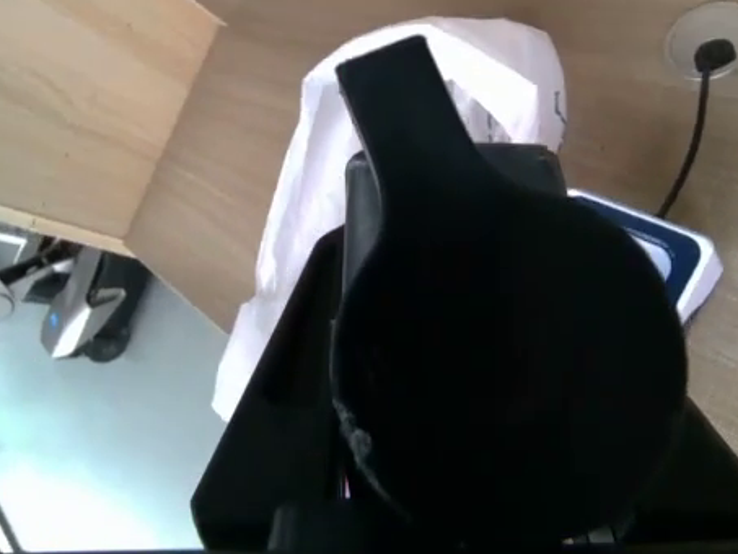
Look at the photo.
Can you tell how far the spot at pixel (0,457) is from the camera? It's 222.5cm away.
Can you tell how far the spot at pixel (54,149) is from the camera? It's 63.2cm away.
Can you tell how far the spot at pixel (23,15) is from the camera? It's 55.9cm away.
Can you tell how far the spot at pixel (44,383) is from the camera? It's 218.9cm away.
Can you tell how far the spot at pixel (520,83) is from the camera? It's 35.7cm away.
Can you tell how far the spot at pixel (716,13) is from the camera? It's 35.6cm away.
